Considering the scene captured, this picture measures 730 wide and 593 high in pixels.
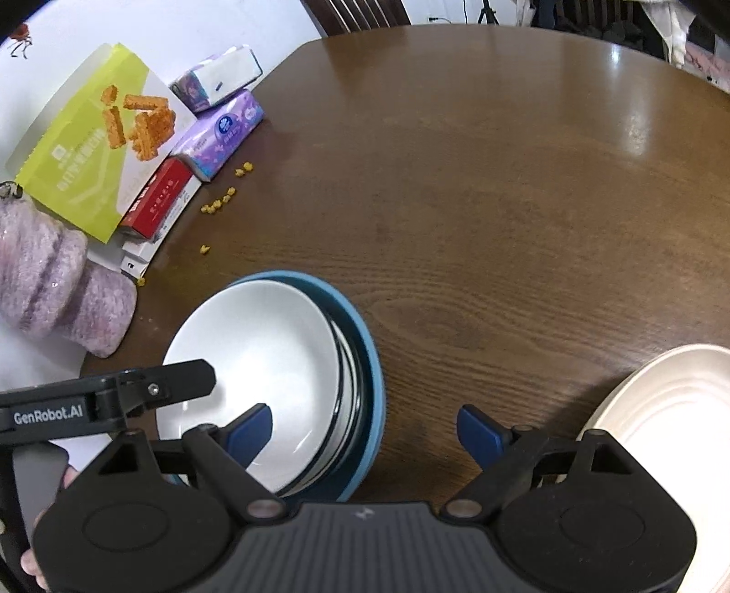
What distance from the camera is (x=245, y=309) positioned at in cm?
16.2

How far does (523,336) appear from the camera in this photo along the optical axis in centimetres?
20.5

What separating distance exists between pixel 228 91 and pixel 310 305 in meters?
0.380

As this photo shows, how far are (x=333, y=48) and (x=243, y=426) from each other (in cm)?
65.7

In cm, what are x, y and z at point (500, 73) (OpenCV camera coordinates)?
(16.7, -32.0, 30.9)

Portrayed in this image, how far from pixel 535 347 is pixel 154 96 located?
1.610 ft

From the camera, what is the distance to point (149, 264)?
371 mm

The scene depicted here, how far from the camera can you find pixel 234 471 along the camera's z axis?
0.068 m

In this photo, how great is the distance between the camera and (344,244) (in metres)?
0.276

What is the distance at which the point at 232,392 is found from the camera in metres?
0.170

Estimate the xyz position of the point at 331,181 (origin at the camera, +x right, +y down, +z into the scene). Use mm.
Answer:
(-34, -146, 310)

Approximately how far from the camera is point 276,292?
15.4 centimetres

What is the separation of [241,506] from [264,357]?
0.118m

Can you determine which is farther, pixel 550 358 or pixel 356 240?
pixel 356 240

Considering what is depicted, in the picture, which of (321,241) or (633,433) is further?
(321,241)

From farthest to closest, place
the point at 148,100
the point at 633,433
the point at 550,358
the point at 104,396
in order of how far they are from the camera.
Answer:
the point at 148,100, the point at 550,358, the point at 633,433, the point at 104,396

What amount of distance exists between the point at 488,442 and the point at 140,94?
485 millimetres

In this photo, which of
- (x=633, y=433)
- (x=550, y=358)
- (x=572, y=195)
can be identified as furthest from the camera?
(x=572, y=195)

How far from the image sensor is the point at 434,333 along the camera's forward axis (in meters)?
0.226

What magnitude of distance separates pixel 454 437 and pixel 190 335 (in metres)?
0.163

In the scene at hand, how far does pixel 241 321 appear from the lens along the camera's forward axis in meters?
0.165

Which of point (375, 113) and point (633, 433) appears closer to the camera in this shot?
point (633, 433)

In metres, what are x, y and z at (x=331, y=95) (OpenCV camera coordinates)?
(-0.049, -0.321, 0.383)
